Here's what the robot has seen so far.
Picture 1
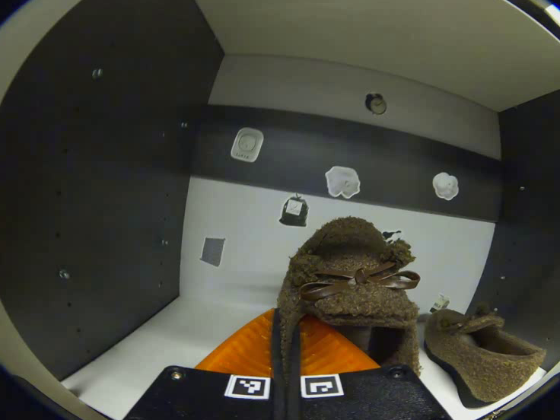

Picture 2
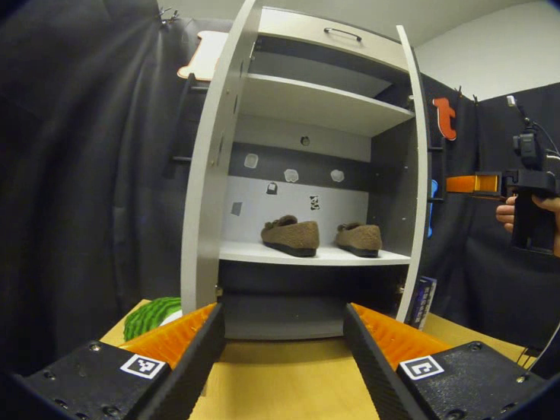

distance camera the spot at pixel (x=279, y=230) Approximately 22.3 inches.
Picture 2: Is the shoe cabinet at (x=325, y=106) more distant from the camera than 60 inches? No.
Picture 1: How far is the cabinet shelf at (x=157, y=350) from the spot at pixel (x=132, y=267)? About 4.2 inches, straight-line.
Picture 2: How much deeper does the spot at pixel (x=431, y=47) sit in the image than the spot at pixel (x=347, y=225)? Depth difference is 22.5 inches.
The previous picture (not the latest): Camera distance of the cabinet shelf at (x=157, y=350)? The camera is 7.7 inches from the cabinet shelf at (x=157, y=350).
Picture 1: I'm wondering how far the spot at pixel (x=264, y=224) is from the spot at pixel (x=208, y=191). About 3.6 inches apart.
